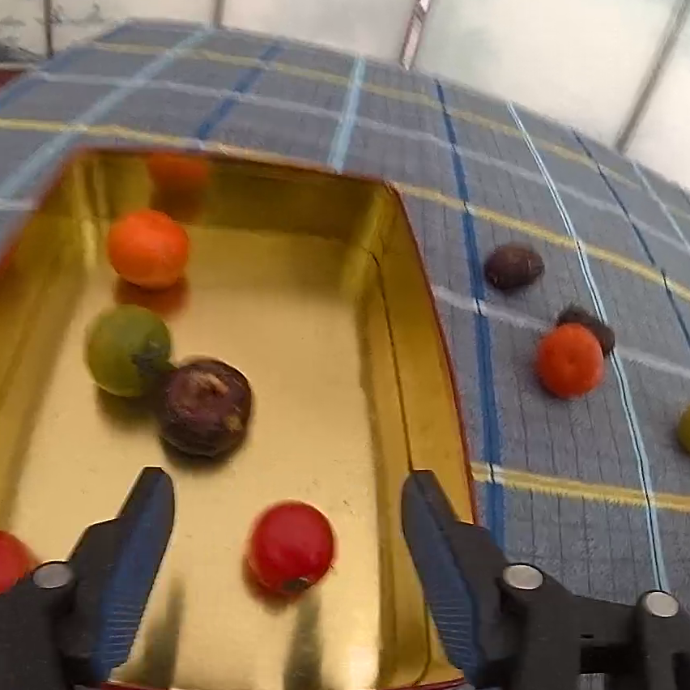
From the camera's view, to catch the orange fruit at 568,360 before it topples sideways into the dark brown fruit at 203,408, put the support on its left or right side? Left.
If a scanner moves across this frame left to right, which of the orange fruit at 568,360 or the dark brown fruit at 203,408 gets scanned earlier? The dark brown fruit.
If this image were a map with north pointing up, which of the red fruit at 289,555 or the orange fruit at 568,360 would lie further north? The orange fruit.
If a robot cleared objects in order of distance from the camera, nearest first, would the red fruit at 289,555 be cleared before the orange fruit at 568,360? Yes.
